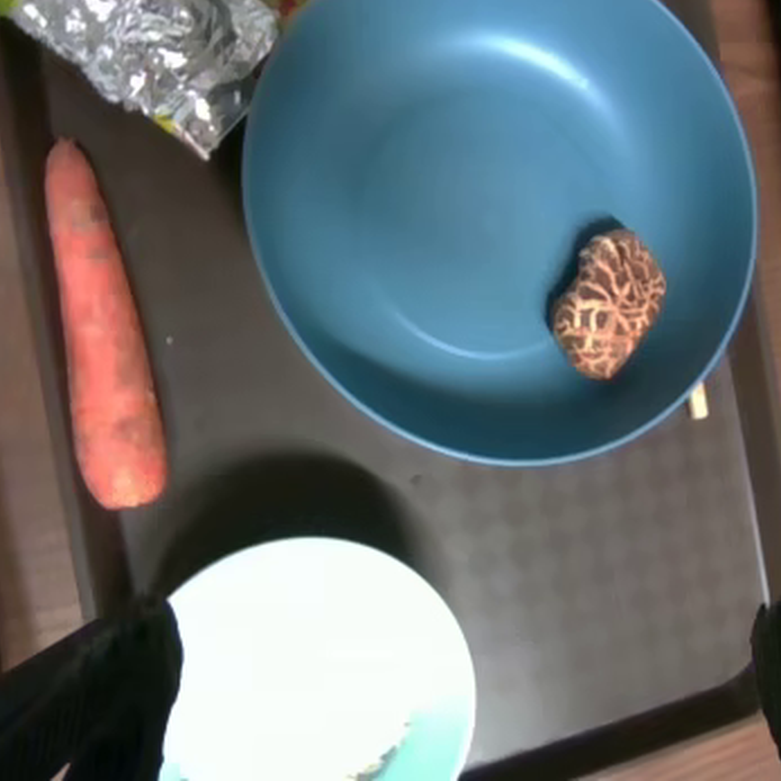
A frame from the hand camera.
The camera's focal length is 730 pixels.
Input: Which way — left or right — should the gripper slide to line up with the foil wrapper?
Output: left
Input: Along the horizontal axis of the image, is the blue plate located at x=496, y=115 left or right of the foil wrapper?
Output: right
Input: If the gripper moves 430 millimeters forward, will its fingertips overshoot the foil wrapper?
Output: Yep.
